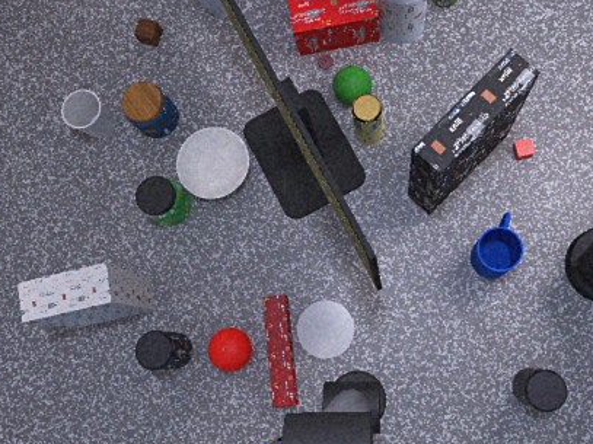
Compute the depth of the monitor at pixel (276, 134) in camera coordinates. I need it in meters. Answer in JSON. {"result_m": 1.30}
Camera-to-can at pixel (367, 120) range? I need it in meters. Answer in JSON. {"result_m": 1.15}
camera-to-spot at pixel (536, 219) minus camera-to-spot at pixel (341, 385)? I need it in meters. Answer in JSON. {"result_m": 0.20}
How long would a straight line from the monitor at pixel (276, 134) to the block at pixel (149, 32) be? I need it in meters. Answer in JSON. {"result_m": 0.33}
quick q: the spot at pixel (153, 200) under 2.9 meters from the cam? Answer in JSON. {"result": true}
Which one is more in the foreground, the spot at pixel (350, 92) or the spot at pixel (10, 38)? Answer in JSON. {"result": "spot at pixel (350, 92)"}
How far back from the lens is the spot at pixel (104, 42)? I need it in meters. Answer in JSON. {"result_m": 1.40}
